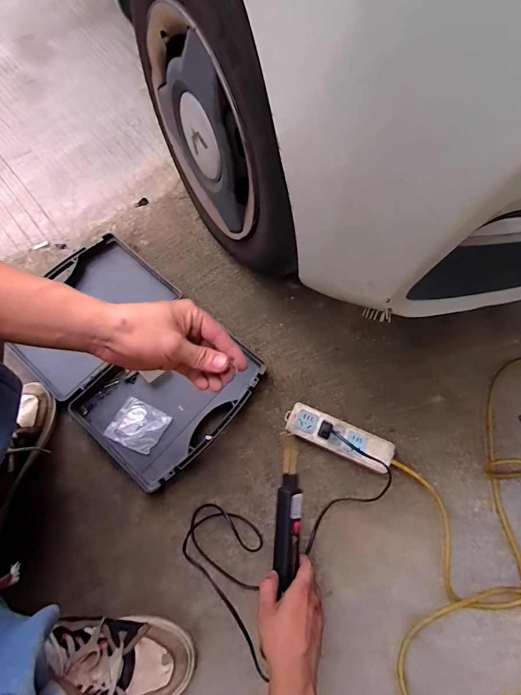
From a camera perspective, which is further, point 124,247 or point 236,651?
point 124,247

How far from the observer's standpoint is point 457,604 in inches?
21.62

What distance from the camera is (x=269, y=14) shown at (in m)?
0.288

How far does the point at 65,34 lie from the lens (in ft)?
3.407

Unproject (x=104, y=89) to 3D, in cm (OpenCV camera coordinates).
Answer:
(-42.2, -69.7, 97.5)

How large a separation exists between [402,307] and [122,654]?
575 millimetres

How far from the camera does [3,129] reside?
36.16 inches

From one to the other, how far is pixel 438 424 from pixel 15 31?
1515mm

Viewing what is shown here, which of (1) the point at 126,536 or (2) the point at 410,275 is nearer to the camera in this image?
(2) the point at 410,275

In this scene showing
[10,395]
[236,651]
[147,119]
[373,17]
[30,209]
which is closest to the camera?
[373,17]

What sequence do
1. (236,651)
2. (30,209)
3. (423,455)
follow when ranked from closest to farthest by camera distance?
(236,651)
(423,455)
(30,209)

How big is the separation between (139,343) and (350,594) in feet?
1.729

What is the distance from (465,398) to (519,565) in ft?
0.908

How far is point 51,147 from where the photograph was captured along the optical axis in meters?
0.910

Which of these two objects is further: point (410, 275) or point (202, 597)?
point (202, 597)

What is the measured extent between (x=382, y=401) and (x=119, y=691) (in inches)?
22.92

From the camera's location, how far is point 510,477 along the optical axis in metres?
0.631

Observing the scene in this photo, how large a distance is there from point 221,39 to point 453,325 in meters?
0.624

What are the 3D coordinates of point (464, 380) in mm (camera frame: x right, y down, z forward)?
(398, 65, 706)

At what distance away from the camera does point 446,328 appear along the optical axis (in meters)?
0.732

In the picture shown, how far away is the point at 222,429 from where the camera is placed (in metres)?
0.630

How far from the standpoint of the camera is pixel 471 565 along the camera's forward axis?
23.21 inches

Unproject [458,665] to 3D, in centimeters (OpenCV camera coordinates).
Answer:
(29.9, 48.2, 54.7)
